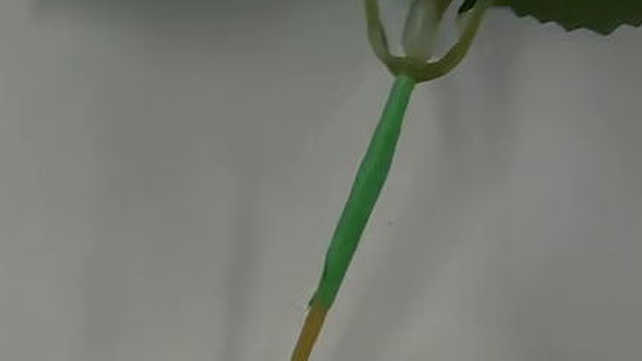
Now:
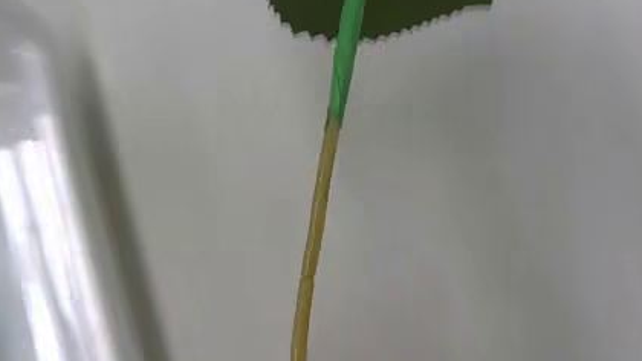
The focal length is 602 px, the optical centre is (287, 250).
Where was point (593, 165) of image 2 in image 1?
out of view
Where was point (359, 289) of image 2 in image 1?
out of view
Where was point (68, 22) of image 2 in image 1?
out of view
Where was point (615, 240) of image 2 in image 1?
out of view
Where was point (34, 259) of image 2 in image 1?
out of view
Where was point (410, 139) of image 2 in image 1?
out of view
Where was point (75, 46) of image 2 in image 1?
out of view
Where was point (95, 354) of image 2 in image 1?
out of view
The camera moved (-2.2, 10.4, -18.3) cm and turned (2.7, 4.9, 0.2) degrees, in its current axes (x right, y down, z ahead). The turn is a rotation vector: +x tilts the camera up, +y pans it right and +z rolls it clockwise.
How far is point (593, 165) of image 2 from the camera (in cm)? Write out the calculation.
In image 1: out of view, so can't triangulate
Estimated depth: about 32.1 cm
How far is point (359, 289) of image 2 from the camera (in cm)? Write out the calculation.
In image 1: out of view, so can't triangulate
Estimated depth: about 31.3 cm
